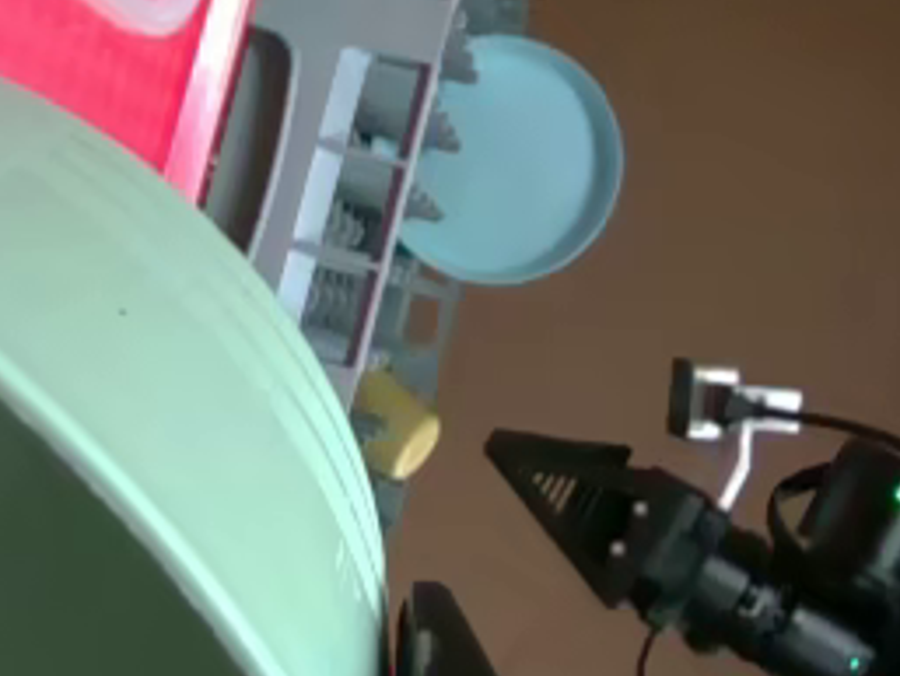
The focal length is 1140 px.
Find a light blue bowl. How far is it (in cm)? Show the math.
Pixel: (527, 183)
Opposite edges: (489, 280), (554, 51)
Size in pixels = √((554 − 489)² + (280 − 51)²) = 238 px
Real size ≈ 17.6 cm
Depth = focal length × real size ÷ size in pixels = 1140 × 17.6 ÷ 238 = 84.3 cm
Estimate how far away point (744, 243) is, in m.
1.013
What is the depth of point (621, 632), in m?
1.002
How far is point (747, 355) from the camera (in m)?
1.006
